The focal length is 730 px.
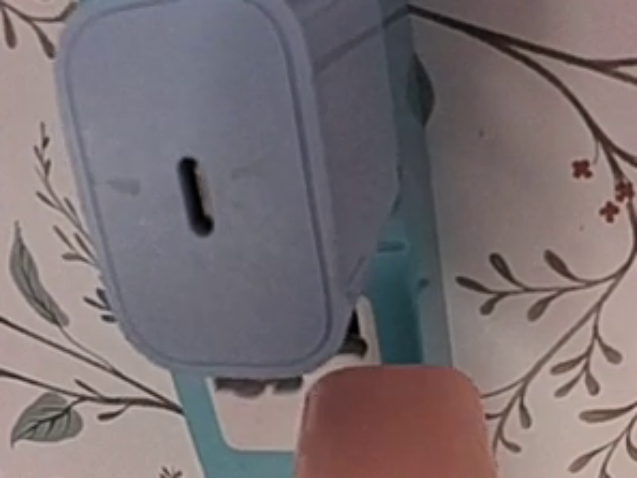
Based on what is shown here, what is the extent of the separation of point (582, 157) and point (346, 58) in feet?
0.239

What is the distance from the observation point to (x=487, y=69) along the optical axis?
130mm

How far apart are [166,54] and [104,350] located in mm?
128

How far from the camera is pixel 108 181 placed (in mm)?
74

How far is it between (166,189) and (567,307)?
100 mm

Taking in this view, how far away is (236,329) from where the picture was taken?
0.253 feet

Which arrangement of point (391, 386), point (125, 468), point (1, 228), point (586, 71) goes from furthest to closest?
point (125, 468) → point (1, 228) → point (586, 71) → point (391, 386)

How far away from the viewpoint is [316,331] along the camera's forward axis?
75 millimetres

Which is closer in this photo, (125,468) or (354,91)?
(354,91)

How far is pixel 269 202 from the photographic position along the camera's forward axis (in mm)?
71

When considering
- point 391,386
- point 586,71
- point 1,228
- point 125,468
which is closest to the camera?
point 391,386

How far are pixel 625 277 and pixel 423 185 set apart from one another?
0.153 ft

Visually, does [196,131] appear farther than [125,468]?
No

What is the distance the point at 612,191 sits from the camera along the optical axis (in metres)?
0.133

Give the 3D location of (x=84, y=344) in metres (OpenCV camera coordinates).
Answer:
(-0.060, 0.027, 0.180)

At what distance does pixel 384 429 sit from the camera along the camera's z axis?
9.1 cm

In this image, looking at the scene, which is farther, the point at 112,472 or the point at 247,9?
the point at 112,472

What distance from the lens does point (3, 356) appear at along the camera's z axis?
0.623 feet

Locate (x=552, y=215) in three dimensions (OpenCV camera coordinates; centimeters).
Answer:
(4.6, -0.4, 13.8)

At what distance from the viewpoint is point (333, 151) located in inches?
2.79

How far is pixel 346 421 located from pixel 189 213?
1.47 inches

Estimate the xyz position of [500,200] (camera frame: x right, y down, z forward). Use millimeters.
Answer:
(35, -7, 140)
